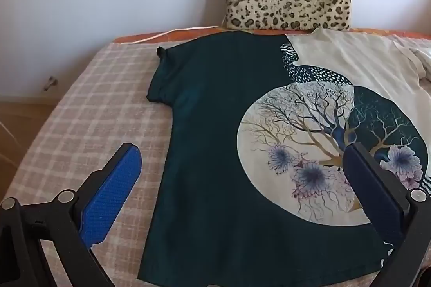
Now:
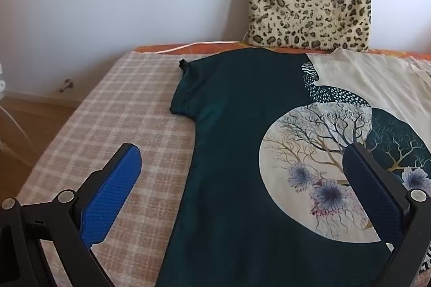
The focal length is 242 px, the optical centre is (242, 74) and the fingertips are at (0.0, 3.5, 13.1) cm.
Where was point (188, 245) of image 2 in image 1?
[169, 234]
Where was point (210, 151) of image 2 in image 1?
[187, 137]
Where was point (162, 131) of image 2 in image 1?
[140, 120]
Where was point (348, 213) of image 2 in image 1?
[332, 195]
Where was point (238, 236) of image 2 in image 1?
[218, 223]
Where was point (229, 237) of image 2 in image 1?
[209, 224]
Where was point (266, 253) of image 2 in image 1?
[248, 240]
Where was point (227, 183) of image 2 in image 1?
[205, 169]
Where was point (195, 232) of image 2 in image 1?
[174, 221]
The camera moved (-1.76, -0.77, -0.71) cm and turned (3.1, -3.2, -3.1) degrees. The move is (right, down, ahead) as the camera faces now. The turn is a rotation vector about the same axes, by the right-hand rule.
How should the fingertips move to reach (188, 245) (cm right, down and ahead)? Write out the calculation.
Match in image 1: (169, 234)
Lens distortion: too large to triangulate
Estimated depth ≈ 20.0 cm
Right of the camera ≈ -5.5 cm
Down from the camera ≈ 17.8 cm
From the fingertips = (right, down, depth) − fingertips = (-5.5, 17.8, 20.0) − (0.0, 3.5, 13.1) = (-5.5, 14.3, 6.9) cm
Would the fingertips close on that exact spot? no
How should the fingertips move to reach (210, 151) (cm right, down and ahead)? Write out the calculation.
Match in image 1: (187, 137)
Lens distortion: too large to triangulate
Estimated depth ≈ 32.1 cm
Right of the camera ≈ -4.4 cm
Down from the camera ≈ 10.8 cm
From the fingertips = (right, down, depth) − fingertips = (-4.4, 10.8, 32.1) − (0.0, 3.5, 13.1) = (-4.4, 7.3, 19.0) cm
Would the fingertips close on that exact spot? no
